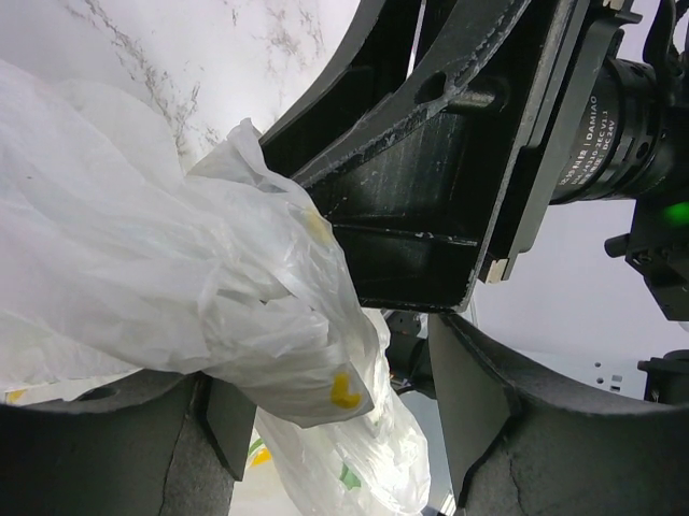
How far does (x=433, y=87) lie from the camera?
0.102 m

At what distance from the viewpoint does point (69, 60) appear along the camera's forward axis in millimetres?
292

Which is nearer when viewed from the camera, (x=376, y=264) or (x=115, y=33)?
(x=376, y=264)

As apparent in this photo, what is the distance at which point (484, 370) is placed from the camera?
0.090m

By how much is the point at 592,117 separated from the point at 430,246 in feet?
0.229

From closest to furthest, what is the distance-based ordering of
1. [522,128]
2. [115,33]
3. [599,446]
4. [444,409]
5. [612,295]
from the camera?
1. [599,446]
2. [522,128]
3. [444,409]
4. [115,33]
5. [612,295]

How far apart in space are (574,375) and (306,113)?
16.44 inches

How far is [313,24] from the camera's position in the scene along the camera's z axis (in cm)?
46.6

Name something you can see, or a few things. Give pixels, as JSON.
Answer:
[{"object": "bag", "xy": [163, 270]}]

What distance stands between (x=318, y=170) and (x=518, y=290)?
763 millimetres

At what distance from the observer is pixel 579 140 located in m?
0.138

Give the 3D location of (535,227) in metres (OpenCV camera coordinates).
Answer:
(0.059, -0.010, 0.134)

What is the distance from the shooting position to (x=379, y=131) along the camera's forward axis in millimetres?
104

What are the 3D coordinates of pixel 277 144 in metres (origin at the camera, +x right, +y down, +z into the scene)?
(-0.024, -0.038, 0.138)

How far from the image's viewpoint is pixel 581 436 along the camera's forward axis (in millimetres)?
52

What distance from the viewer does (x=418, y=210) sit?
0.125 m

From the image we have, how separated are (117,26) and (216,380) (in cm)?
33.0

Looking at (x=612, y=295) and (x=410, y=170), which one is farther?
(x=612, y=295)
